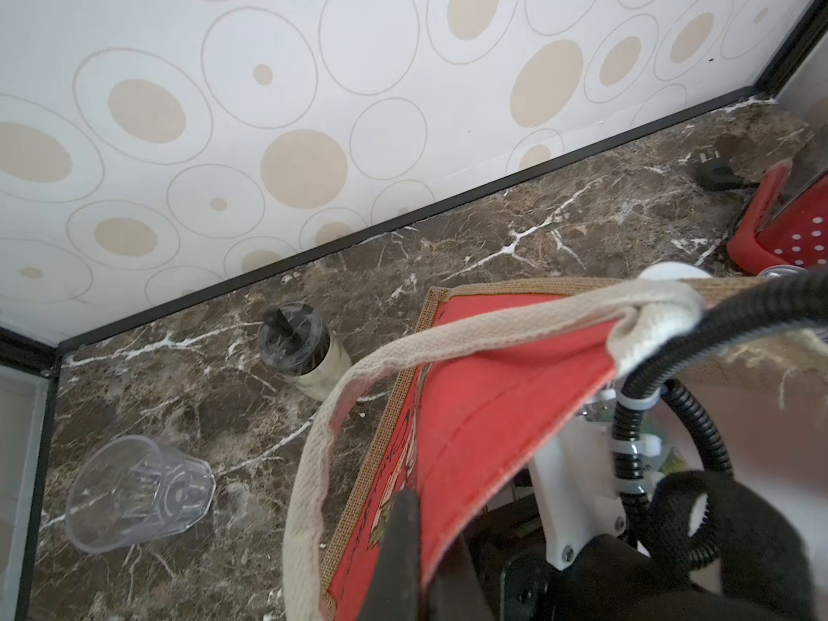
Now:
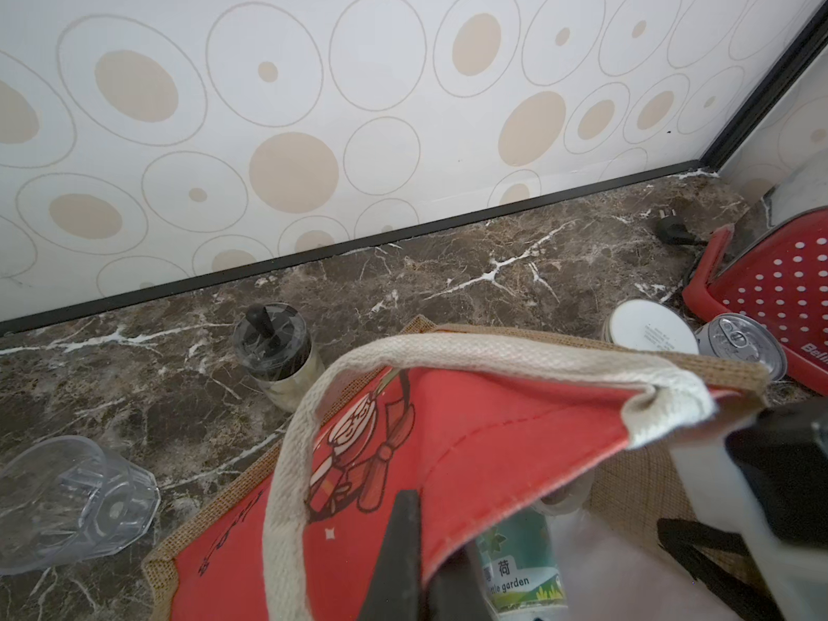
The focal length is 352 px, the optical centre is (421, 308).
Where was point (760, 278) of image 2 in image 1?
[818, 221]
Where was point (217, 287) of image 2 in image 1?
[247, 288]
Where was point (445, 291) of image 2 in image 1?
[464, 270]
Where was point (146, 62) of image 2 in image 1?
[150, 87]
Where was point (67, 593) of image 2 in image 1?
[150, 564]
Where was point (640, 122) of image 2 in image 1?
[674, 54]
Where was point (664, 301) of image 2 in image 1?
[706, 256]
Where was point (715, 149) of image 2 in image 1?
[772, 70]
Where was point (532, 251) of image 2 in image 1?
[555, 217]
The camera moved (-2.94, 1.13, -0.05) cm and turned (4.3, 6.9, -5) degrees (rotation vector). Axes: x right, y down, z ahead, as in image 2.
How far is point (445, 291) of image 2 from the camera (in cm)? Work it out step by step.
Match in image 1: (464, 270)
Lens distortion: small
Without the rotation = (464, 270) rotated by (-4.3, -6.9, 5) degrees = (423, 299)
Disparity in x = 423 - 445 = -22 px
Pixels from centre = 423 - 421 = 2 px
Depth = (focal length × move right - pixels from centre × move ahead) / disparity = (352 × (-2.94) - 2 × (-0.05)) / (-22) = (-1034.88 - (-0.1)) / (-22) = -1034.78 / (-22) = 47.0 cm
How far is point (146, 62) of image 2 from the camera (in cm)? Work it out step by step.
Match in image 1: (150, 87)
Lens distortion: small, but non-square pixels can throw off triangulation
Depth by eye ≈ 30.2 cm
